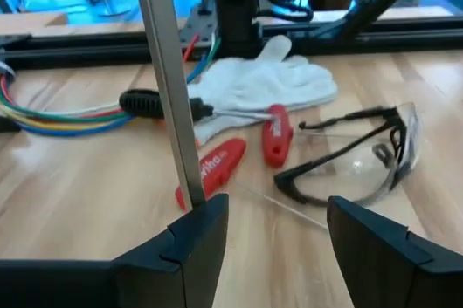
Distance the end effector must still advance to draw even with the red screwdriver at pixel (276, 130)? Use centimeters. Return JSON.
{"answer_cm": 14.4}

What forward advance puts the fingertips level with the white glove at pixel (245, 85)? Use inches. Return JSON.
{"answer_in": 8.2}

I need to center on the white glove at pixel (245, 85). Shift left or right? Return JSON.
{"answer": "left"}

